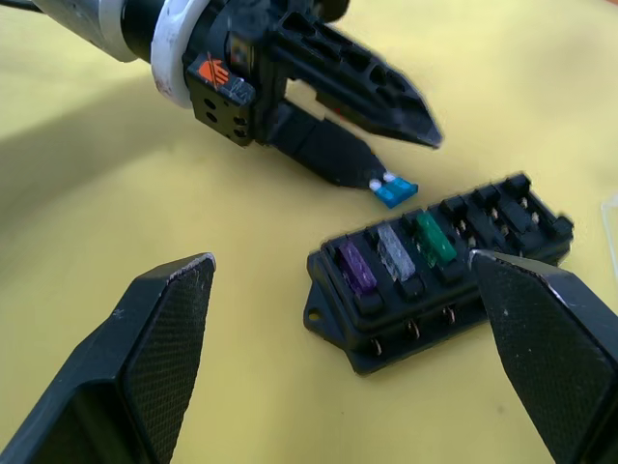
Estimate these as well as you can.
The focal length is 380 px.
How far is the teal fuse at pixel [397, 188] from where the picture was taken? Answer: approximately 192 mm
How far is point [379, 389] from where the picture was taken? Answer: approximately 144 mm
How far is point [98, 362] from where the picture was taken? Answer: approximately 58 mm
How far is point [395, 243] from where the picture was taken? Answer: approximately 143 mm
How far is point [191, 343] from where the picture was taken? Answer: approximately 86 mm
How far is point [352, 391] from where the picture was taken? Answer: approximately 143 mm
